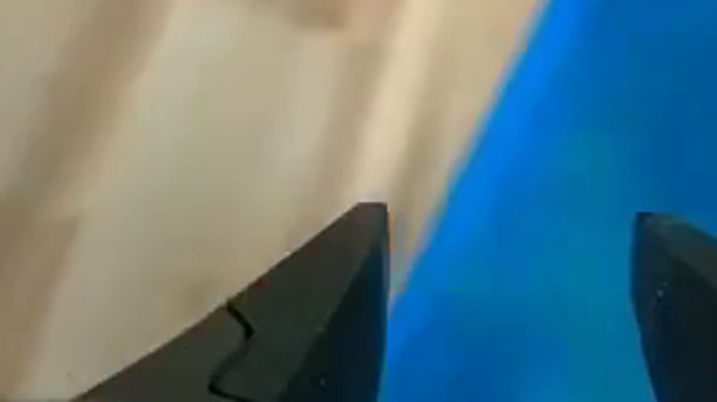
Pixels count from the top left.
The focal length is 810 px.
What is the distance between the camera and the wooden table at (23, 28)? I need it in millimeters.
163 mm
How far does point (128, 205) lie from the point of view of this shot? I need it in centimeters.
16.1 cm
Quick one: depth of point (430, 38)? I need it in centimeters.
18.3 cm
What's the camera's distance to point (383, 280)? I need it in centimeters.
9.3 cm
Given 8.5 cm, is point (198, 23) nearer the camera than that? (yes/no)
no
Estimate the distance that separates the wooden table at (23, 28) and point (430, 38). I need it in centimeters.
8.4 cm
